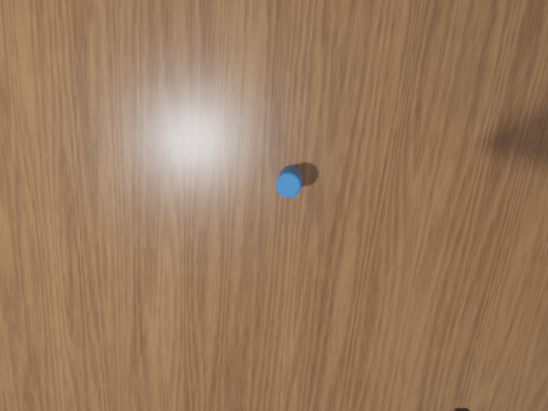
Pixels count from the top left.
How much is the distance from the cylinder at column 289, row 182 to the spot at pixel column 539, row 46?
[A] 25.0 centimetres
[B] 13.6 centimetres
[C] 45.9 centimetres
A

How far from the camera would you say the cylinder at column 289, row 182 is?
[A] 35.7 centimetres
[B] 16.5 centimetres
A

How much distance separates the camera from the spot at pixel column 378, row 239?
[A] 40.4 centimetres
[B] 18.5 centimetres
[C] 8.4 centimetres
A

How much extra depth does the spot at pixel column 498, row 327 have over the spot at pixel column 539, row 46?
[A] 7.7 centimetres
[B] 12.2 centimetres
A

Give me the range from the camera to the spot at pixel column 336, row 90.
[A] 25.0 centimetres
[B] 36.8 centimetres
B

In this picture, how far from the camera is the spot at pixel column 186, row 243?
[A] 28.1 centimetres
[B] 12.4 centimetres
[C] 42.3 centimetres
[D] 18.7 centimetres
C

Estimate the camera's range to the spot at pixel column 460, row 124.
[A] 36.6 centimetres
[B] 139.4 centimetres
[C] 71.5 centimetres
A

